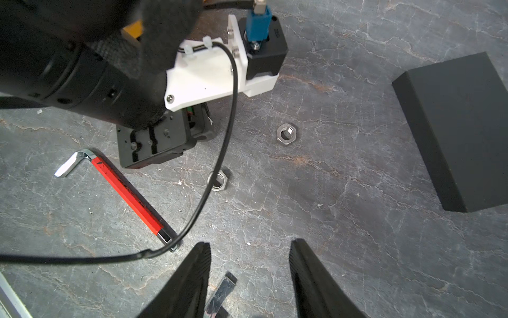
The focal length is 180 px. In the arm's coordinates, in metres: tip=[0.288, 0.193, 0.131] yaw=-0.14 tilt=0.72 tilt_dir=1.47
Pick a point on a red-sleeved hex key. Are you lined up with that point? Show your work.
Red-sleeved hex key: at (126, 193)
Spot straight below the gripper: (254, 227)
Error right in the image ≈ -0.159 m
Error up in the image ≈ 0.036 m
Image right, in the arm's axes = (cos(yaw), sin(yaw)) = (cos(-0.14), sin(-0.14)) = (0.990, -0.140)
Image up, in the arm's axes = (-sin(yaw), cos(yaw)) = (0.140, 0.990)
Move = error right · image right + error up · image up = -0.159 · (0.990, -0.140) + 0.036 · (0.140, 0.990) = (-0.152, 0.058) m
Target = tip + move = (0.288, 0.193) + (-0.152, 0.058) = (0.136, 0.251) m
Distance to move = √((-0.152)² + 0.058²) = 0.163 m
Lined up (within 0.02 m)? 0.163 ≥ 0.02, so no
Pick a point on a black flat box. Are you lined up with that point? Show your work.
Black flat box: at (456, 129)
Spot straight below the gripper: (254, 227)
Error right in the image ≈ 0.229 m
Error up in the image ≈ 0.104 m
Image right, in the arm's axes = (cos(yaw), sin(yaw)) = (cos(-0.14), sin(-0.14)) = (0.990, -0.140)
Image up, in the arm's axes = (-sin(yaw), cos(yaw)) = (0.140, 0.990)
Move = error right · image right + error up · image up = 0.229 · (0.990, -0.140) + 0.104 · (0.140, 0.990) = (0.241, 0.071) m
Target = tip + move = (0.288, 0.193) + (0.241, 0.071) = (0.529, 0.264) m
Distance to move = √(0.241² + 0.071²) = 0.251 m
Lined up (within 0.02 m)? 0.251 ≥ 0.02, so no
